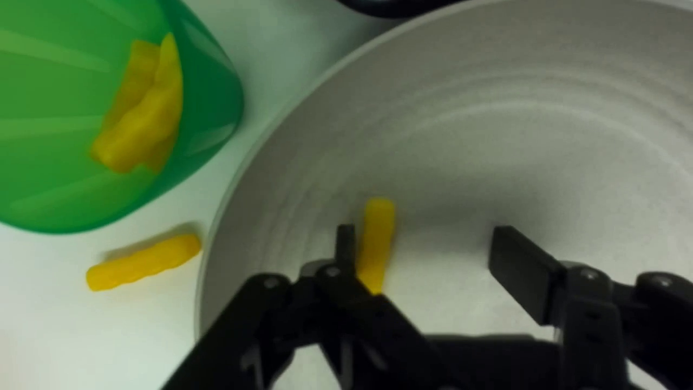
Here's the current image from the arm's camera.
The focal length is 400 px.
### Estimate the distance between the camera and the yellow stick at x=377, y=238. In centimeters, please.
17.2

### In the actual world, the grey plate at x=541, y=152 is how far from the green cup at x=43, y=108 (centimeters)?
18.6

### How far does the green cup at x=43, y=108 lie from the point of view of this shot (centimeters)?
13.5

